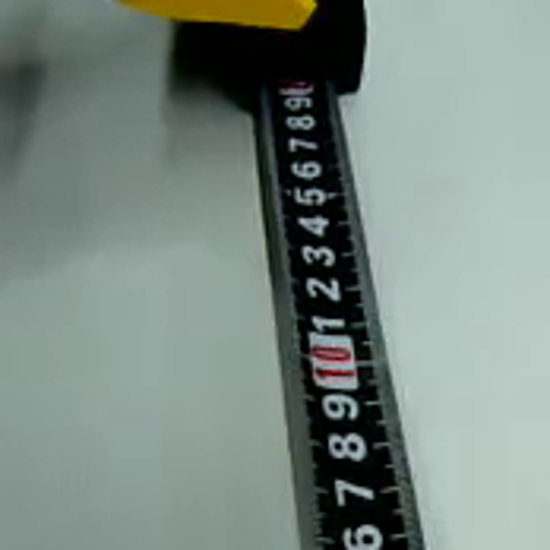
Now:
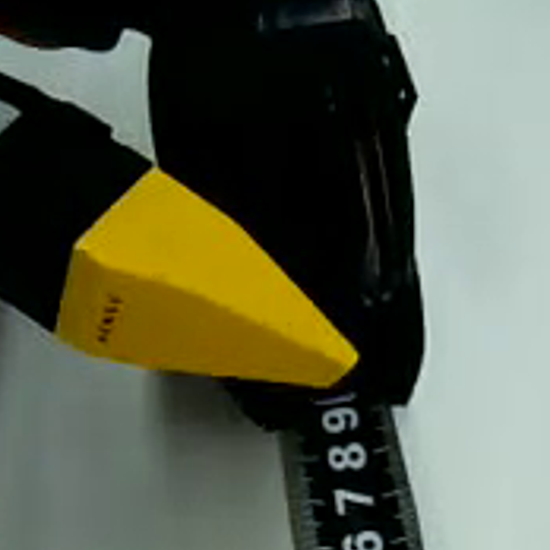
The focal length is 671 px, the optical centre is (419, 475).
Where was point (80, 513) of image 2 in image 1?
[96, 182]
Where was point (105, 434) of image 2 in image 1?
[122, 133]
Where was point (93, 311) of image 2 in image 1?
out of view
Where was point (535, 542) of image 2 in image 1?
[455, 164]
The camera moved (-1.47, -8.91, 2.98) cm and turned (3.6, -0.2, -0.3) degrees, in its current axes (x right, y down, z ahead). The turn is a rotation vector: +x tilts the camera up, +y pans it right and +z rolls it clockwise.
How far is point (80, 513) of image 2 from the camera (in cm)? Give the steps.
Same point in image 1: (96, 182)
Lens distortion: too large to triangulate
Estimated depth ~ 15.1 cm
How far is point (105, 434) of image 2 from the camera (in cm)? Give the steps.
Same point in image 1: (122, 133)
Lens distortion: too large to triangulate
Estimated depth ~ 15.9 cm
